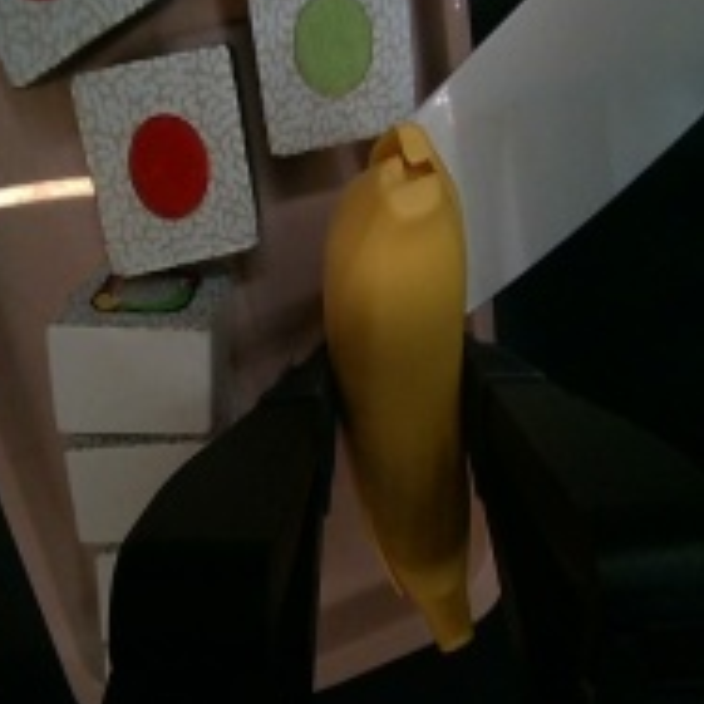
**Question:** Straight-line distance, the point at (77, 261) to the point at (517, 208)?
A: 25 cm
B: 12 cm
**Answer:** B

**Question:** distance from camera to the point at (77, 261)?
A: 7 cm
B: 10 cm
C: 16 cm
**Answer:** C

**Question:** At what distance from the camera does the point at (517, 208) appear?
A: 9 cm
B: 5 cm
C: 16 cm
**Answer:** C

**Question:** So how far is the point at (626, 39) from the point at (355, 574)?
A: 15 cm
B: 5 cm
C: 7 cm
D: 11 cm
**Answer:** A

**Question:** What's the camera's distance to the point at (626, 39)?
A: 2 cm
B: 4 cm
C: 8 cm
D: 15 cm
**Answer:** D

